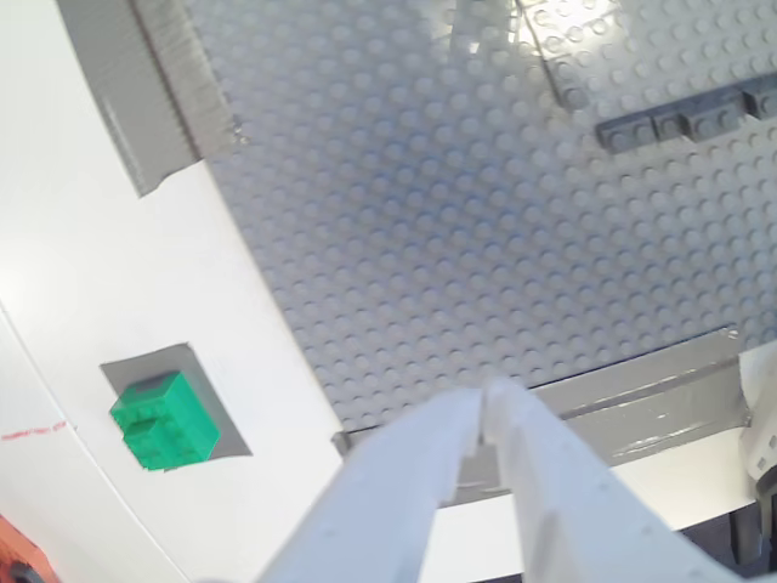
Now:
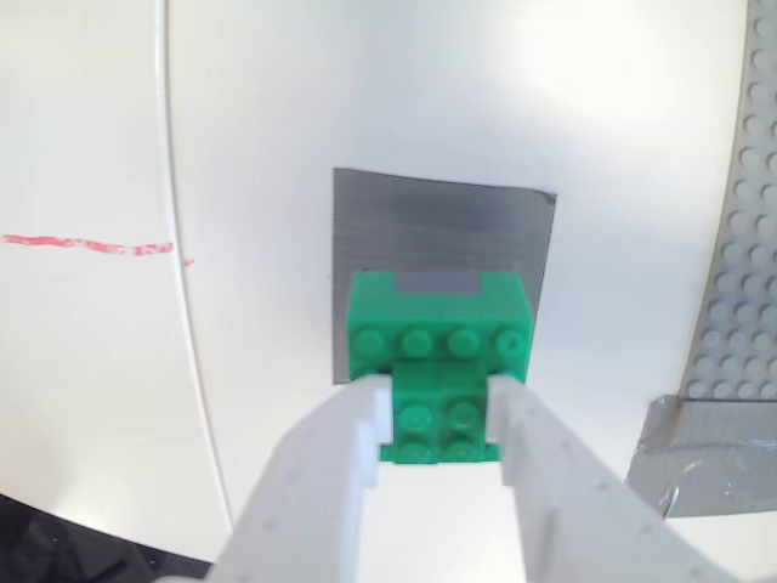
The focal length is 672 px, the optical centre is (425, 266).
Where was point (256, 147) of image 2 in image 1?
[65, 368]
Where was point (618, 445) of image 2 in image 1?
[333, 470]
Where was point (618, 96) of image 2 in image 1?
[178, 280]
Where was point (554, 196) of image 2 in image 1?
[185, 345]
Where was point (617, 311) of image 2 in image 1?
[261, 393]
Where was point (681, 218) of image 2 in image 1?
[256, 328]
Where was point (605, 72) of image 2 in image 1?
[164, 271]
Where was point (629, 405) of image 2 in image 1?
[316, 444]
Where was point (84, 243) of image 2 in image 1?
[33, 435]
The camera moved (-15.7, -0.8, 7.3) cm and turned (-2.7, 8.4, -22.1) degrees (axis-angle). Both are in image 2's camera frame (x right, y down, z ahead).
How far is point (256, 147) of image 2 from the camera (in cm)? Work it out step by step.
Same point in image 1: (65, 368)
Lens distortion: too large to triangulate
Depth by eye ~ 14.9 cm
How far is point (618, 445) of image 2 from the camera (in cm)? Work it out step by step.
Same point in image 1: (333, 470)
Lens distortion: too large to triangulate
Depth by eye ~ 17.9 cm
